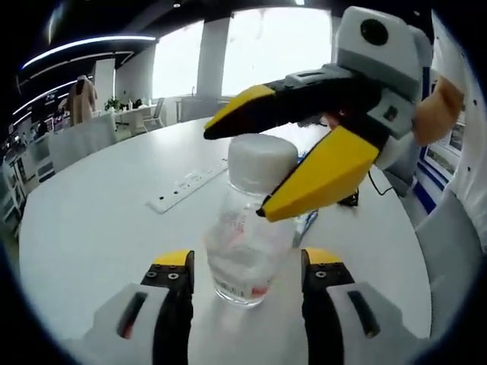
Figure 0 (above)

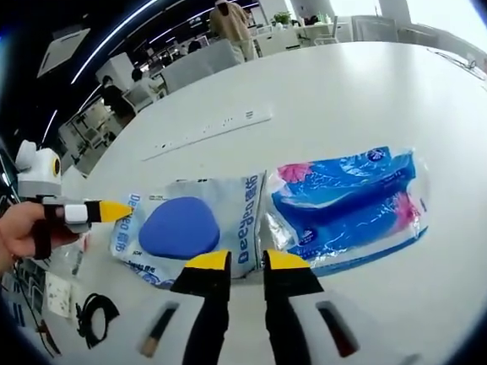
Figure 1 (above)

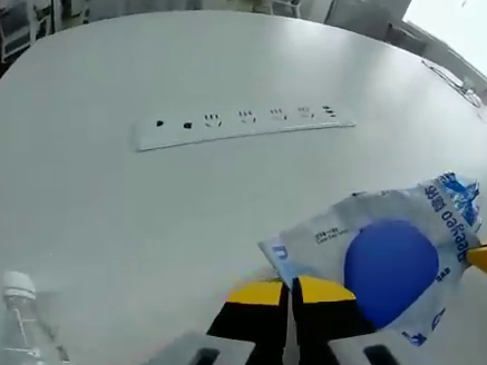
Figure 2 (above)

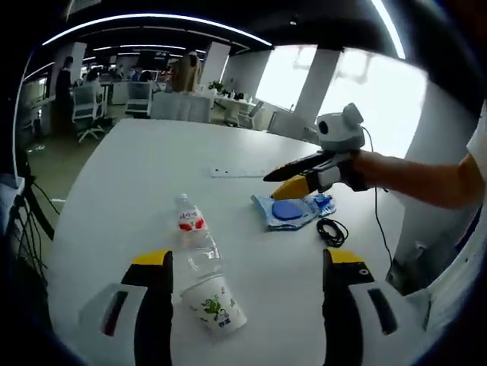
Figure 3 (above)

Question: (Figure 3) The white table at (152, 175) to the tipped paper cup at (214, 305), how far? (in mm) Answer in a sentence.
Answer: The direct distance between the white table at (152, 175) and the tipped paper cup at (214, 305) works out to 386 millimeters.

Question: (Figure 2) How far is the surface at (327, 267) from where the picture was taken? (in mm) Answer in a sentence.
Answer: Along the camera's viewing axis, the surface at (327, 267) is 124 millimeters out.

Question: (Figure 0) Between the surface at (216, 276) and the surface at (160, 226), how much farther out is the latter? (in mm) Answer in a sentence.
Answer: Along the depth axis, the surface at (160, 226) lies beyond the surface at (216, 276) by 131 millimeters.

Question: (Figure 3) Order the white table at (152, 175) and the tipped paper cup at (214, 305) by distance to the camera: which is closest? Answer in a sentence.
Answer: Looking at the white table at (152, 175) and the tipped paper cup at (214, 305), the camera sits closer to the tipped paper cup.

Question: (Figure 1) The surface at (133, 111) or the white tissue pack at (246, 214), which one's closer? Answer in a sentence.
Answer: Checking the white tissue pack at (246, 214) against the surface at (133, 111), the one with less depth is the white tissue pack at (246, 214).

